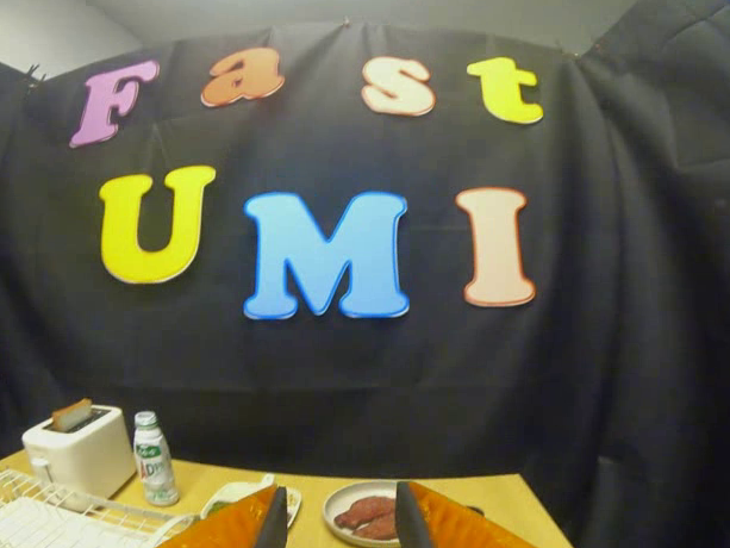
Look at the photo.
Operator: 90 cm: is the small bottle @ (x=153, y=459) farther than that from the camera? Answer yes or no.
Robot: no
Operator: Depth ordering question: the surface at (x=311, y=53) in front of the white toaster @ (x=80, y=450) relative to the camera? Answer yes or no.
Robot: no
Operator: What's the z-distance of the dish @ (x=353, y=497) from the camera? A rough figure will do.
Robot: 58 cm
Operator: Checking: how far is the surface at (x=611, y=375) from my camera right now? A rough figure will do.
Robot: 75 cm
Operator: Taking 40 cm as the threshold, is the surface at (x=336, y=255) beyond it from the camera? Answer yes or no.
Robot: yes
